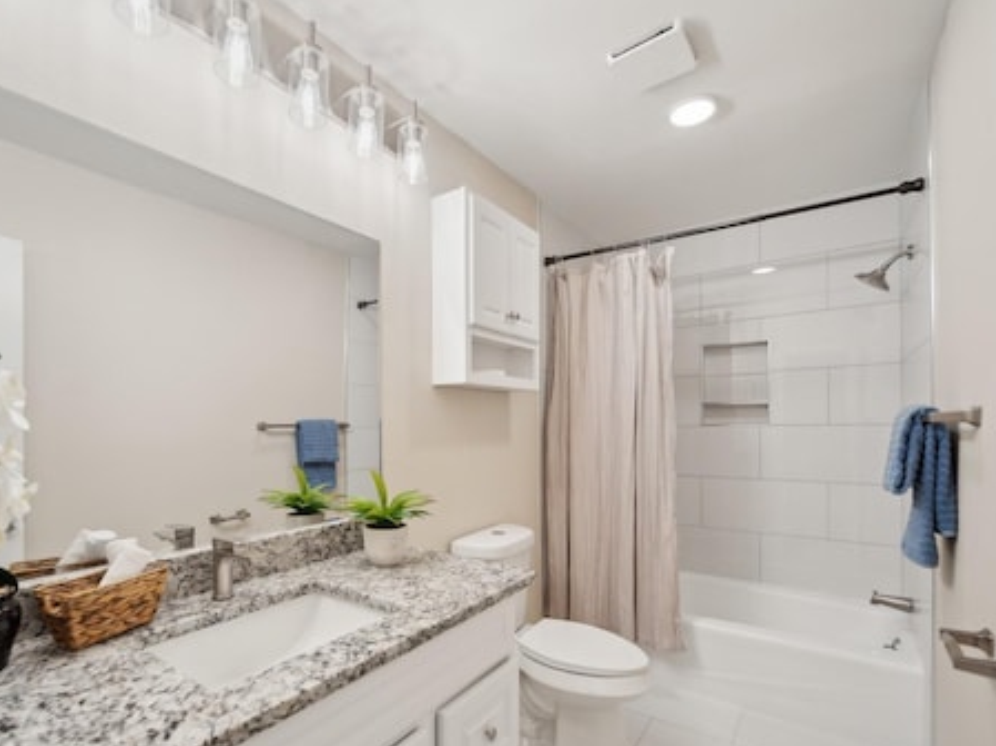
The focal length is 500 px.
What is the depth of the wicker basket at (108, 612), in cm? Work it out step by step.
Edges: (37, 608), (169, 576)
True size ≈ 24.6 cm
Apparent size = √((169 − 37)² + (608 − 576)²) = 136 px
Distance from the camera = focal length × true size / apparent size = 500 × 24.6 / 136 = 90.4 cm
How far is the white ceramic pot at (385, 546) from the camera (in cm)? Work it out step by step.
Edges: (363, 546), (408, 546)
True size ≈ 12.6 cm
Apparent size = 408 − 363 = 45 px
Distance from the camera = focal length × true size / apparent size = 500 × 12.6 / 45 = 140.0 cm
